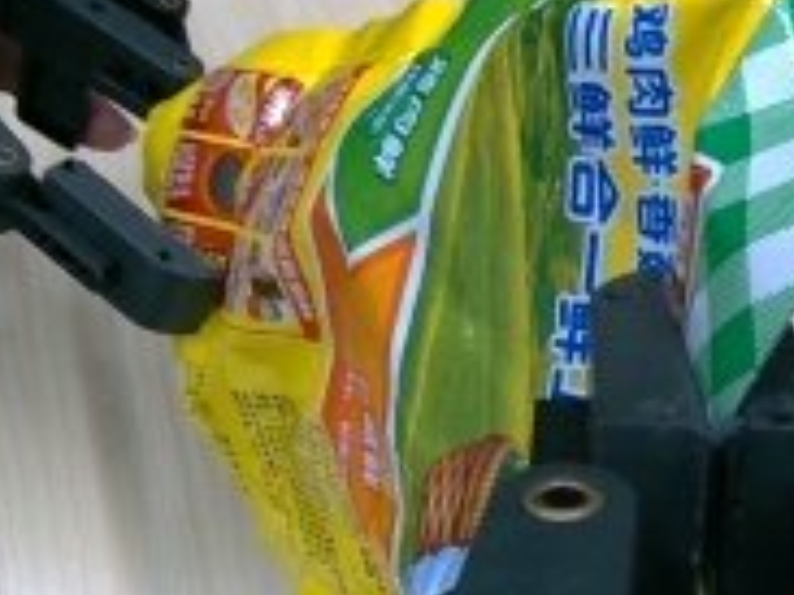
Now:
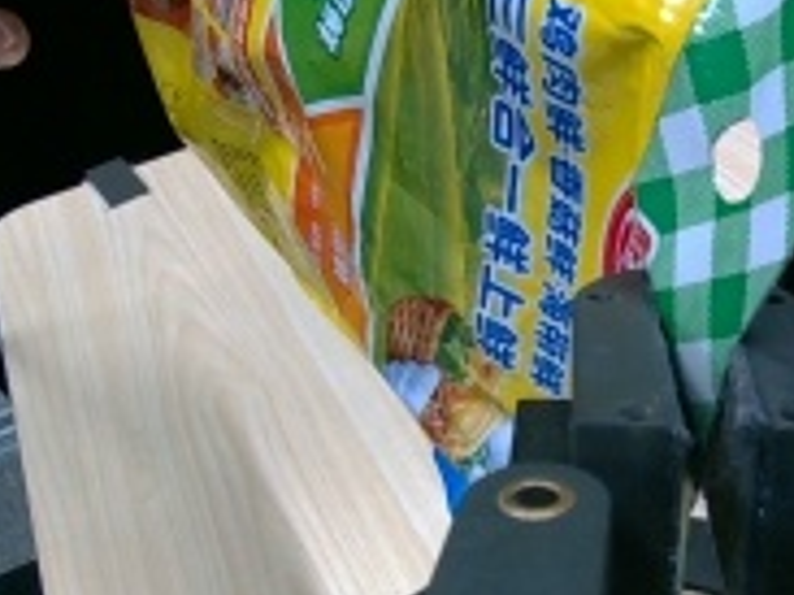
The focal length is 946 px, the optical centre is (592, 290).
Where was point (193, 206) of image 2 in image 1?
hidden
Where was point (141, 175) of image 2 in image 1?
hidden
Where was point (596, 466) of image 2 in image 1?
on the gripper
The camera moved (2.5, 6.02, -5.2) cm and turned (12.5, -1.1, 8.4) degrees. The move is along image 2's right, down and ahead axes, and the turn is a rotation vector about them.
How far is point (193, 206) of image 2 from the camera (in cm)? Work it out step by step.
Same point in image 1: hidden, so can't triangulate
Estimated depth ≈ 46.3 cm
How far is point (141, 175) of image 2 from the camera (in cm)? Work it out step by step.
Same point in image 1: hidden, so can't triangulate
Estimated depth ≈ 49.2 cm
